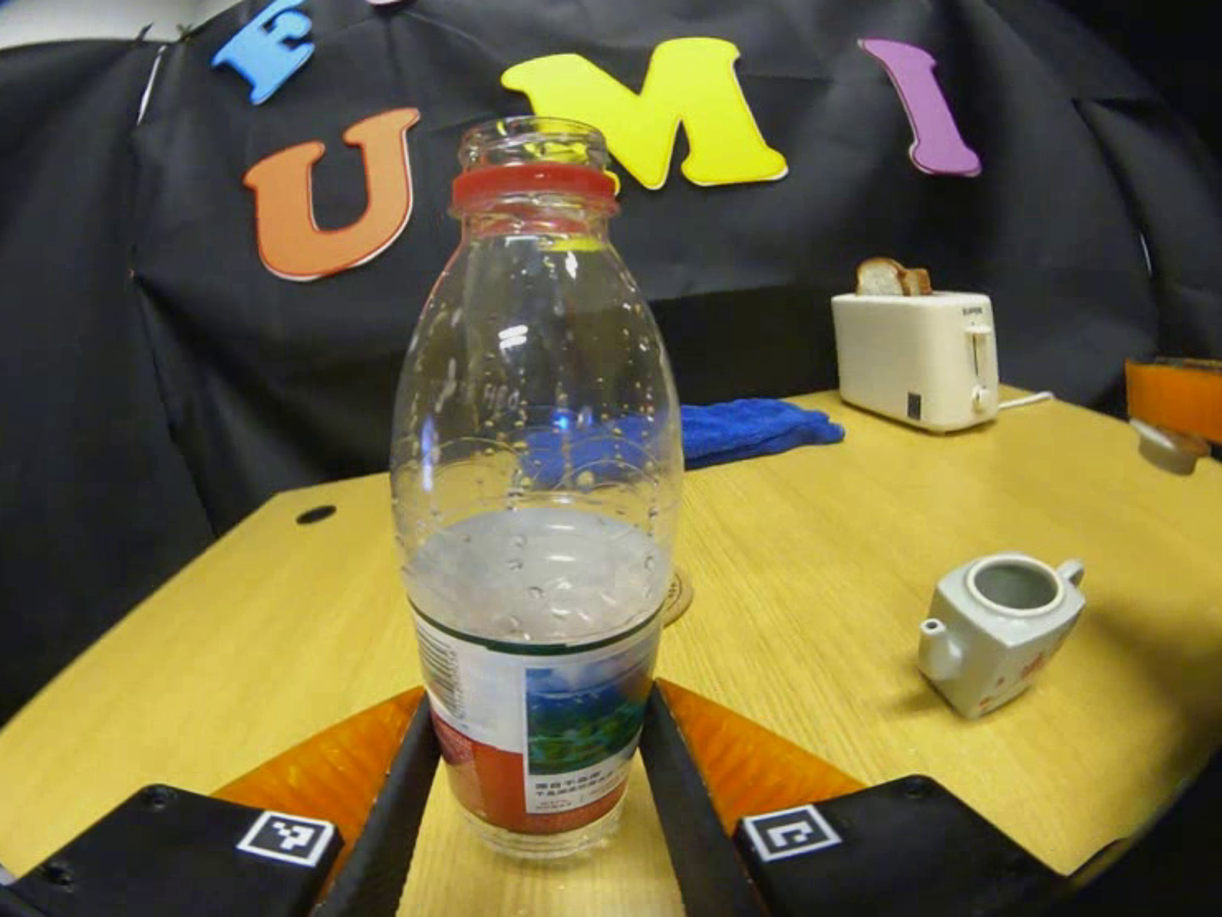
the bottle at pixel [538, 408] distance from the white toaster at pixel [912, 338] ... 0.530 metres.
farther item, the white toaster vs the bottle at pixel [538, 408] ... The white toaster.
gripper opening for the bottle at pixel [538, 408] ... 0.056 metres.
